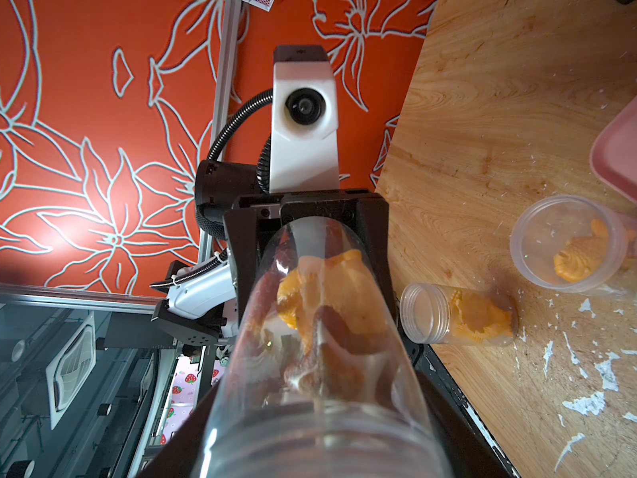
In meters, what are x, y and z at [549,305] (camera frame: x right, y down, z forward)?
(0.256, 0.068, 0.292)

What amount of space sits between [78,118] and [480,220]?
80.1cm

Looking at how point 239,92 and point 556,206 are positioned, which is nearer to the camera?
point 556,206

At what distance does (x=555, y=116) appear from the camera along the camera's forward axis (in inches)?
12.25

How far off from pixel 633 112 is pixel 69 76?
0.873 metres

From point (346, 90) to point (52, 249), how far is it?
816 mm

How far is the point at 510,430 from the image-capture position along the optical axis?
31.3 cm

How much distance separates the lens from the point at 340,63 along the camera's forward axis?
2.070 ft

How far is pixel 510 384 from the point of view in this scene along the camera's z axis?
0.320 metres

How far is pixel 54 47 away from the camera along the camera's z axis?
519mm

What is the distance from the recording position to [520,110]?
0.353 meters

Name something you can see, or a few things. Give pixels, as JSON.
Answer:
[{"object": "jar", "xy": [323, 427]}, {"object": "cookies", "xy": [331, 297]}]

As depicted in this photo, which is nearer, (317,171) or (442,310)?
(317,171)

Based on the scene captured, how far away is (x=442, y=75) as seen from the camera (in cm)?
52.1

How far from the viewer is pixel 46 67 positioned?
52.8 cm

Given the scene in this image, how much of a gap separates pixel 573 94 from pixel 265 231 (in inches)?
14.93

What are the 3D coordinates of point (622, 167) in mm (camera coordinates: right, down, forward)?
(288, -64, 246)

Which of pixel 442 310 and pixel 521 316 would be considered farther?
pixel 521 316
